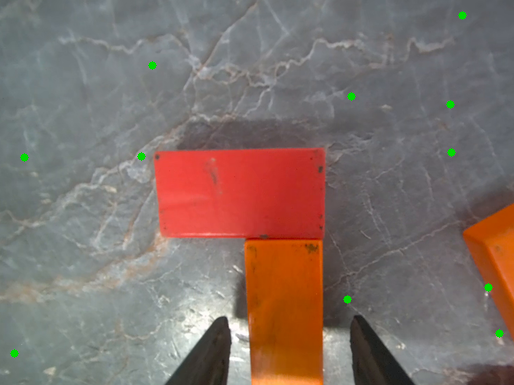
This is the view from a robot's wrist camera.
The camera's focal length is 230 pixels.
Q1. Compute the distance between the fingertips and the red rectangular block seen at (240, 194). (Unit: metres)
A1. 0.057 m.

